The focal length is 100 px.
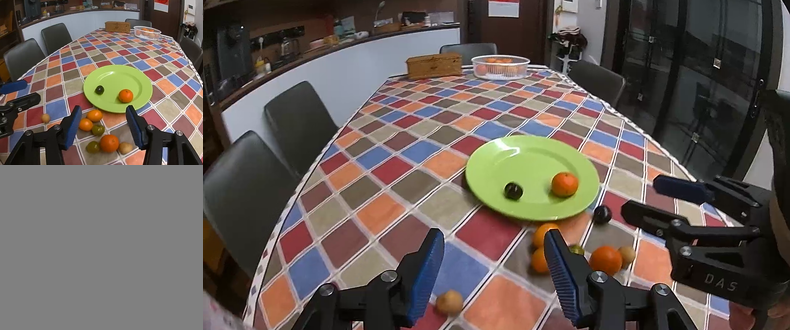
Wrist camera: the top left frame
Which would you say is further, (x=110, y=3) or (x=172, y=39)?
(x=110, y=3)

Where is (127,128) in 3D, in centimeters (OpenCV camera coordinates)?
(6.3, 11.1, 22.7)

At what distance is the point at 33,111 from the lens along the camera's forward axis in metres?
0.268

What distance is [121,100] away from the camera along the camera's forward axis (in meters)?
0.273

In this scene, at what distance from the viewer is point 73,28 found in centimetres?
136.9

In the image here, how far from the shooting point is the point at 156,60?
18.58 inches

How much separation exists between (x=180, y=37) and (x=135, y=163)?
243.3 centimetres

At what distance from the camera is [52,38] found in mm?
992

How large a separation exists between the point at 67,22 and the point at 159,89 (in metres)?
1.433

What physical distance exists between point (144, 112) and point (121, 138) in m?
0.098

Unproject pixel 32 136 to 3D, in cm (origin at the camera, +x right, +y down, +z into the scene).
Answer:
(-5.5, 4.3, 6.1)

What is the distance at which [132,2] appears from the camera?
1.573 meters

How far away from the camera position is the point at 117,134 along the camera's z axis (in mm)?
217

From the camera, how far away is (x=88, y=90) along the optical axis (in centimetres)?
31.2

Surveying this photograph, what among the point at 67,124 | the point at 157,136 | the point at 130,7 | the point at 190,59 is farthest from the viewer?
the point at 130,7

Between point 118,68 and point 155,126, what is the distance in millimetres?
250

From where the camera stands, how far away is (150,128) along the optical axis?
0.241 feet

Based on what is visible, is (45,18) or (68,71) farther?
(45,18)

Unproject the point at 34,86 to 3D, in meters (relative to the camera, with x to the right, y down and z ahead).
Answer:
(-0.281, 0.017, 0.366)

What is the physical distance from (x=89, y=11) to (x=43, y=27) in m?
1.064

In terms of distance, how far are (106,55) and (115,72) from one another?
17.7 cm

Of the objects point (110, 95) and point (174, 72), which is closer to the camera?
point (110, 95)

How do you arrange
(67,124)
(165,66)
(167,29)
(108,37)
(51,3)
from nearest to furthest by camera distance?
1. (67,124)
2. (165,66)
3. (108,37)
4. (51,3)
5. (167,29)
